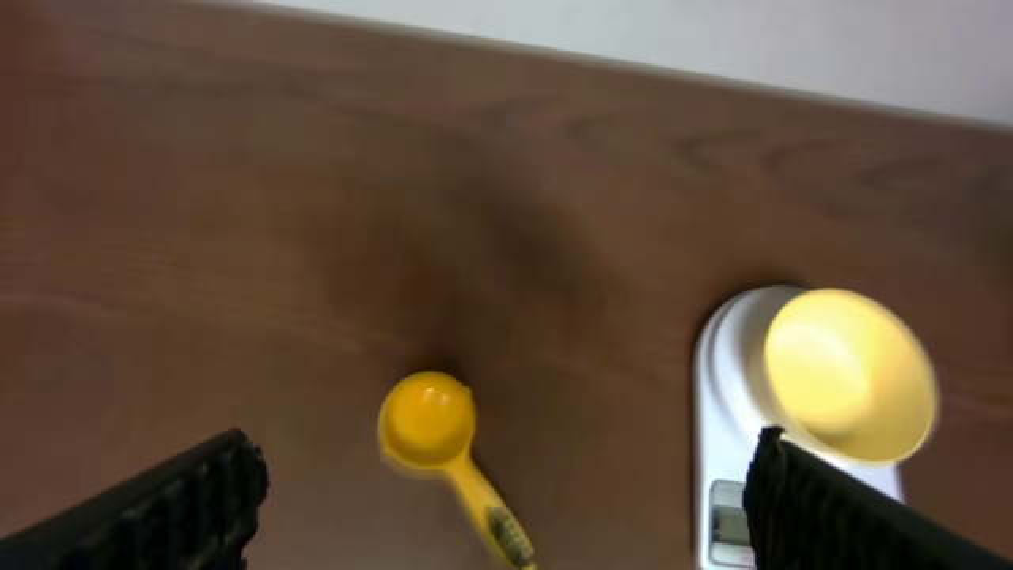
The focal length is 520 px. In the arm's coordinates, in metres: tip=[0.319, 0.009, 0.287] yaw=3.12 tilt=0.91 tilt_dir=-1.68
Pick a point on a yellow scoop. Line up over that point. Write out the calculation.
Yellow scoop: pixel (428, 412)
Going straight down, the gripper lands at: (460, 515)
Offset right in the image ≈ -0.026 m
Offset up in the image ≈ 0.067 m
Image right, in the arm's axes = (cos(yaw), sin(yaw)) = (cos(3.12), sin(3.12)) = (-1.000, 0.022)
Image up, in the arm's axes = (-sin(yaw), cos(yaw)) = (-0.022, -1.000)
Move = offset right * image right + offset up * image up = -0.026 * (-1.000, 0.022) + 0.067 * (-0.022, -1.000) = (0.025, -0.068) m
New position = tip + move = (0.319, 0.009) + (0.025, -0.068) = (0.344, -0.059) m
Length of the move = sqrt(0.025^2 + (-0.068)^2) = 0.072 m
Lined up before the move (within 0.02 m)? 0.072 >= 0.02, so no
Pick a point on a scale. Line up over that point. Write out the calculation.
Scale: pixel (730, 417)
Going straight down, the gripper lands at: (460, 515)
Offset right in the image ≈ 0.196 m
Offset up in the image ≈ 0.067 m
Image right, in the arm's axes = (cos(yaw), sin(yaw)) = (cos(3.12), sin(3.12)) = (-1.000, 0.022)
Image up, in the arm's axes = (-sin(yaw), cos(yaw)) = (-0.022, -1.000)
Move = offset right * image right + offset up * image up = 0.196 * (-1.000, 0.022) + 0.067 * (-0.022, -1.000) = (-0.197, -0.063) m
New position = tip + move = (0.319, 0.009) + (-0.197, -0.063) = (0.122, -0.054) m
Length of the move = sqrt((-0.197)^2 + (-0.063)^2) = 0.207 m
Lined up before the move (within 0.02 m)? 0.207 >= 0.02, so no
